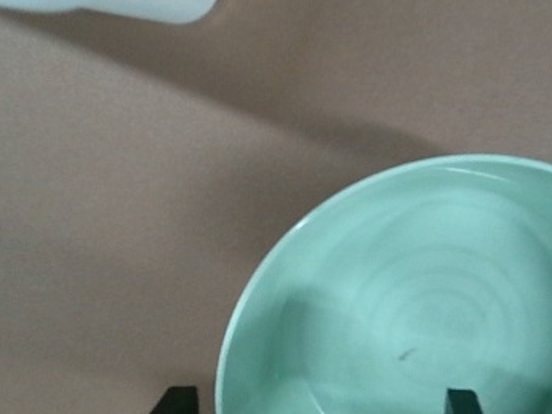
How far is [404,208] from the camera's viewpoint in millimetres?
178

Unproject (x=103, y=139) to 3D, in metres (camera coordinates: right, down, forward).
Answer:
(-0.049, -0.019, 0.187)

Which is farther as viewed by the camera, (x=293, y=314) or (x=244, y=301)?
(x=293, y=314)

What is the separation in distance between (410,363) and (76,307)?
0.103 m

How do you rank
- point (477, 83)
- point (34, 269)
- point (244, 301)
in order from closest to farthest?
1. point (244, 301)
2. point (477, 83)
3. point (34, 269)

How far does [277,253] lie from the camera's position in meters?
0.151

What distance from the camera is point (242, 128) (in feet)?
0.601

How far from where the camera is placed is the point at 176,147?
186 mm

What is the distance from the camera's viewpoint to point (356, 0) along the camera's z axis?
0.572 ft

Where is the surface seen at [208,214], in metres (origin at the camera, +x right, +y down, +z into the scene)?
(-0.019, 0.002, 0.188)

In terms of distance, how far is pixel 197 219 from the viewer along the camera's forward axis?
189mm

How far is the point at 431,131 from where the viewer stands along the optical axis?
0.178 m

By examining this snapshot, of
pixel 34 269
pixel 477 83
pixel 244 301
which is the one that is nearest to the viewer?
pixel 244 301

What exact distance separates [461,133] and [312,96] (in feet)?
0.147

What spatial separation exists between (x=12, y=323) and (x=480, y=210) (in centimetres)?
14.5

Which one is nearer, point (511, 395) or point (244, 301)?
point (244, 301)

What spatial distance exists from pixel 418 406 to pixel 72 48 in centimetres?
14.7

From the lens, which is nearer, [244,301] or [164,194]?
[244,301]

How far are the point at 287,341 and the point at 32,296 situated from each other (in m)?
0.078

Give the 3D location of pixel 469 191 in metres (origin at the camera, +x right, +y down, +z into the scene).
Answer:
(0.056, -0.005, 0.175)

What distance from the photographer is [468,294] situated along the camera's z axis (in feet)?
0.597

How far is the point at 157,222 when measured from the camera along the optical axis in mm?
190

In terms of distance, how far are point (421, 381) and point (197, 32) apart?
12.3 centimetres
